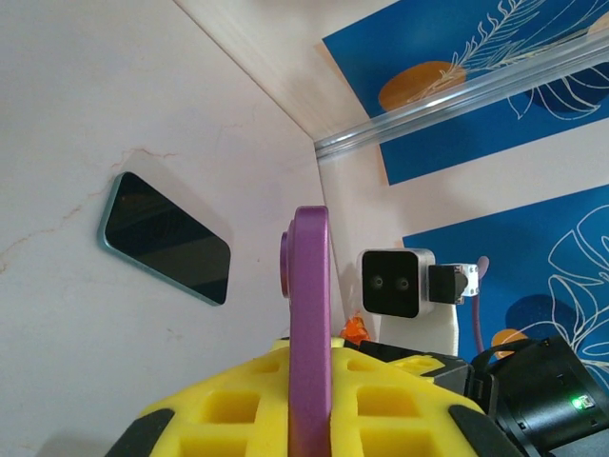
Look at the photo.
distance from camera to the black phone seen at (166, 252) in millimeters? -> 317 millimetres.
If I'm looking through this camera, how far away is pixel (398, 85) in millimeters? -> 681 millimetres.
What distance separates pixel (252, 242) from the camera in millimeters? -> 464 millimetres.
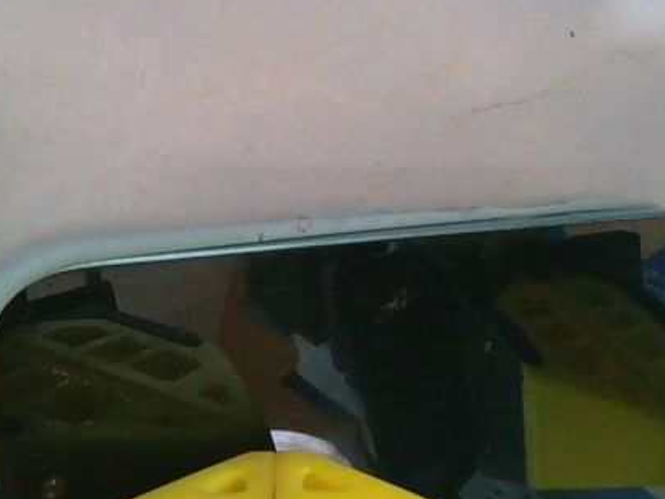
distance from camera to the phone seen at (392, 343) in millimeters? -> 107 millimetres.
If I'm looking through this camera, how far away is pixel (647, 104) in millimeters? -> 155 millimetres.
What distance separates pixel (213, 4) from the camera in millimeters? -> 90 millimetres.
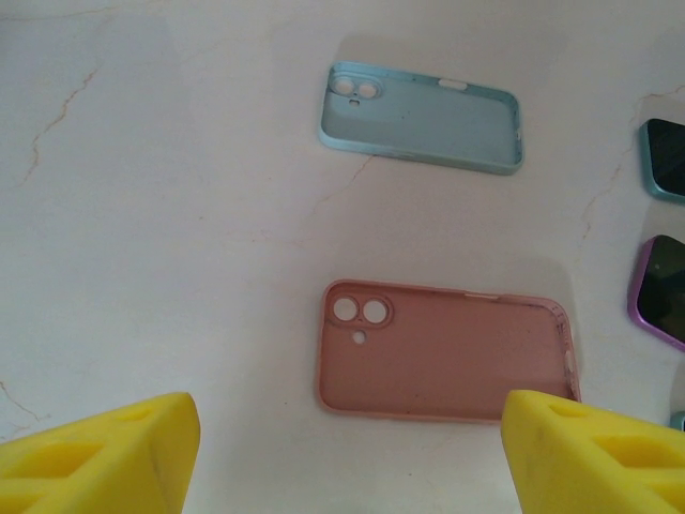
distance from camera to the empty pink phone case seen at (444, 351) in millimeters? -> 243 millimetres.
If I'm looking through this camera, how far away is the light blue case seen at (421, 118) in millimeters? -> 311 millimetres.
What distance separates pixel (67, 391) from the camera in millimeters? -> 216 millimetres.
